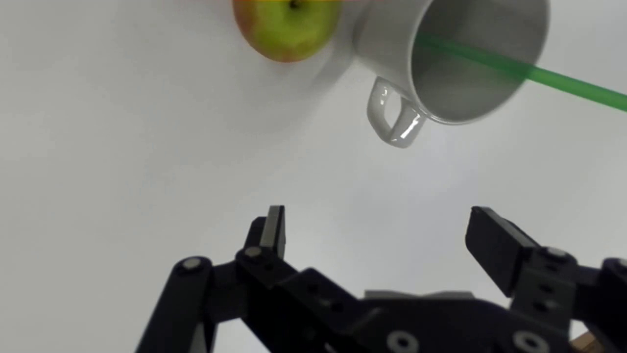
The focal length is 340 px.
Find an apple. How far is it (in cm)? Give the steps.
Location: (288, 31)
Opposite edges: (240, 31), (333, 31)
Apparent span = 333 - 240 = 93 px
Actual span ≈ 5.7 cm
Depth = focal length · actual span / apparent span = 340 · 5.7 / 93 = 20.8 cm
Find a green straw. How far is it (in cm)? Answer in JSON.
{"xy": [572, 86], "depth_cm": 16.8}
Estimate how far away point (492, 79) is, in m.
0.21
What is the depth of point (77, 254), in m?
0.29
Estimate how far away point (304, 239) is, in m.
0.35
